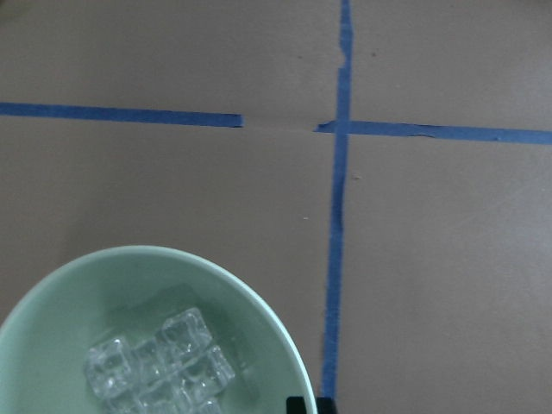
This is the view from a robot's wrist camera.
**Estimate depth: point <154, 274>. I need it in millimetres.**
It's 203 millimetres away.

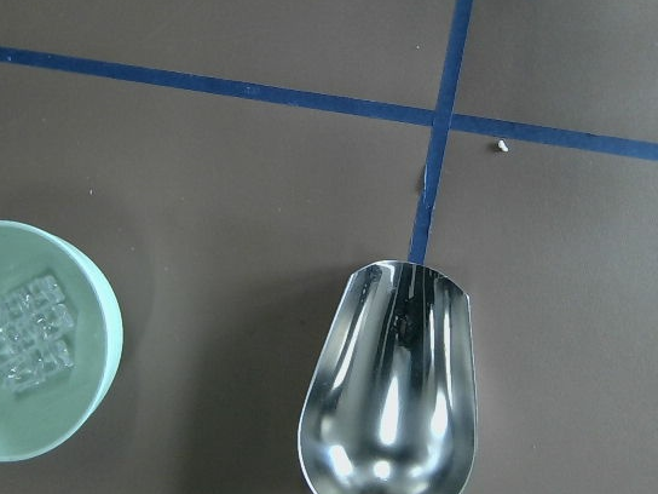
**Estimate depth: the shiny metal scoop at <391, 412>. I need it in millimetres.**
It's 318 millimetres away.

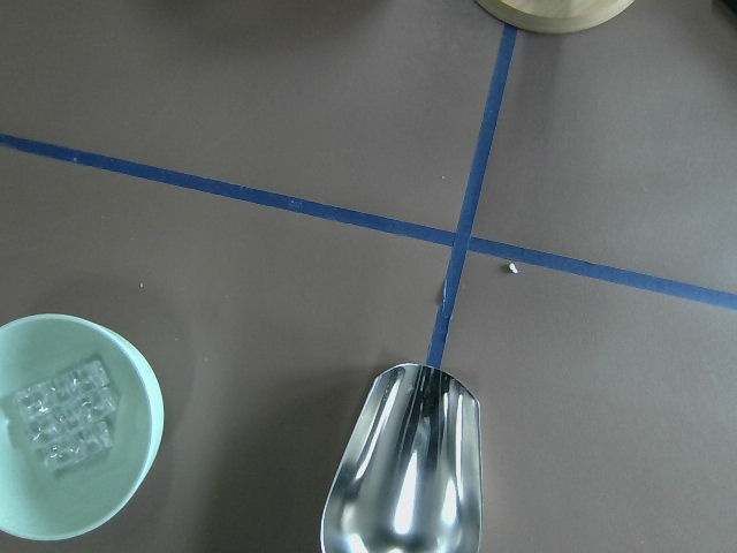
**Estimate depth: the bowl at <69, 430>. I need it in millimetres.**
It's 368 millimetres away.

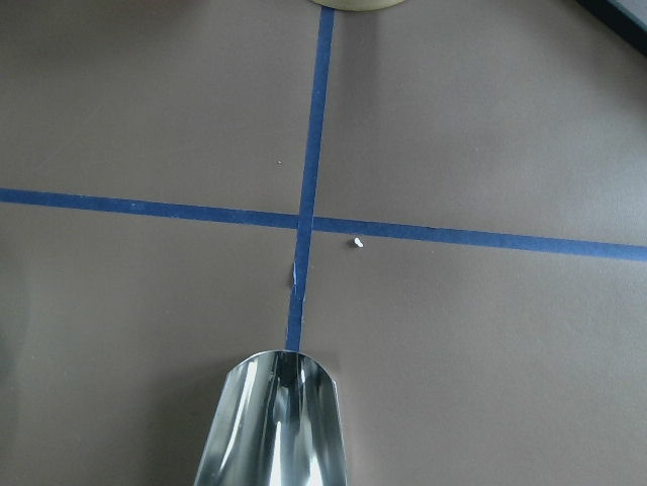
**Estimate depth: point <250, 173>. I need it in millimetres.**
It's 334 millimetres away.

